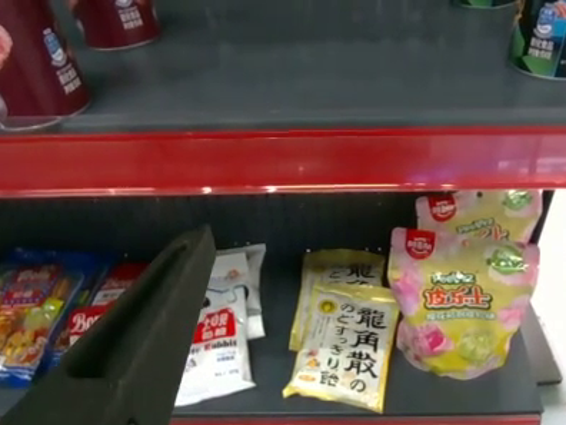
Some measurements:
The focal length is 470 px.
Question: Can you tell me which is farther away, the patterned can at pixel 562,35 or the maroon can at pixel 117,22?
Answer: the maroon can

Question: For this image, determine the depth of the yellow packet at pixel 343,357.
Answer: approx. 63.8 cm

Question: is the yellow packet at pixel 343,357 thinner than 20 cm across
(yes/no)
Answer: yes

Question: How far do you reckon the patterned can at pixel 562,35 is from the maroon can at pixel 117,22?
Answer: approx. 34.9 cm

